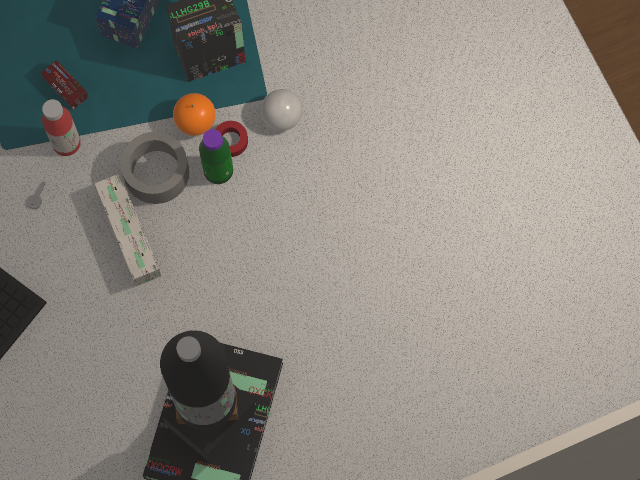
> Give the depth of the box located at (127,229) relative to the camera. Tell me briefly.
8.5 feet or so.
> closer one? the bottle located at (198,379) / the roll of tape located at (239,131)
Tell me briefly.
The bottle, by the look of it.
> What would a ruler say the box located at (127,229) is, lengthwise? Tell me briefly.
Roughly 0.6 feet at its longest.
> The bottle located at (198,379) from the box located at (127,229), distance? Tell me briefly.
About 1.6 feet apart.
